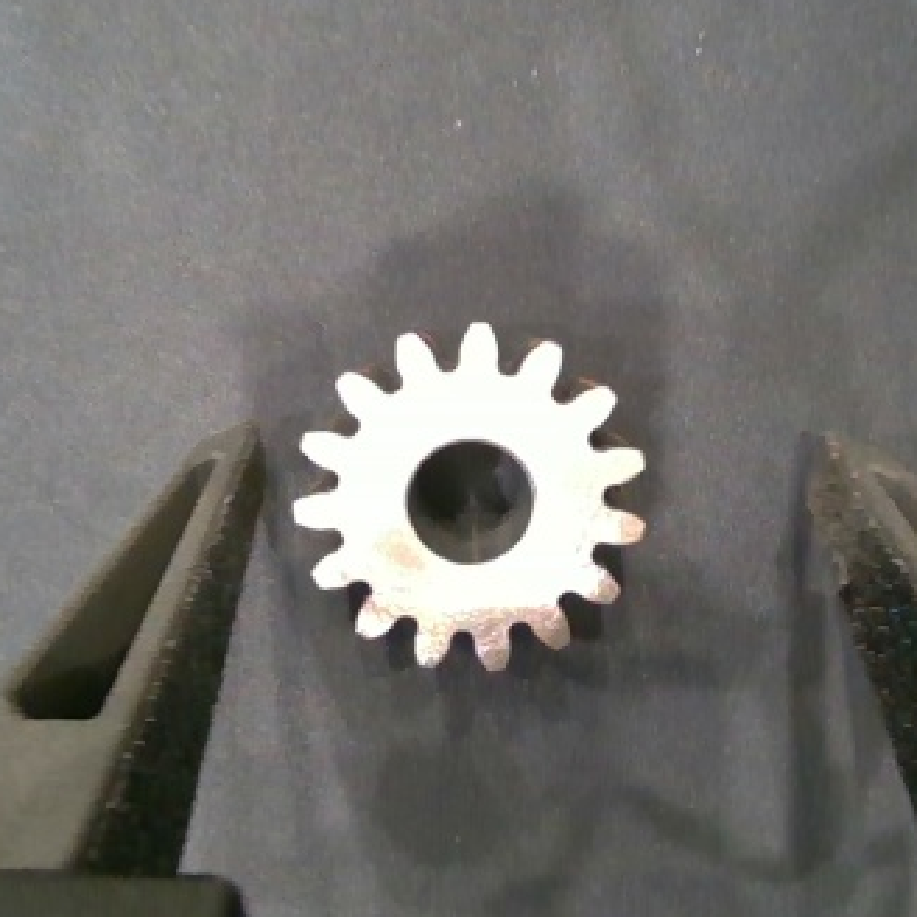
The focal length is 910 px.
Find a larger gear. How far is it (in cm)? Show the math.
Location: (465, 409)
Endpoints: (463, 632), (476, 324)
Apparent size = √((476 − 463)² + (632 − 324)²) = 308 px
Physical size ≈ 3.7 cm
Distance = focal length × physical size ÷ apparent size = 910 × 3.7 ÷ 308 = 10.9 cm
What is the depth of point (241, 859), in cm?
14.5
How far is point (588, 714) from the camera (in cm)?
14.2
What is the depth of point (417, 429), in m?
0.107
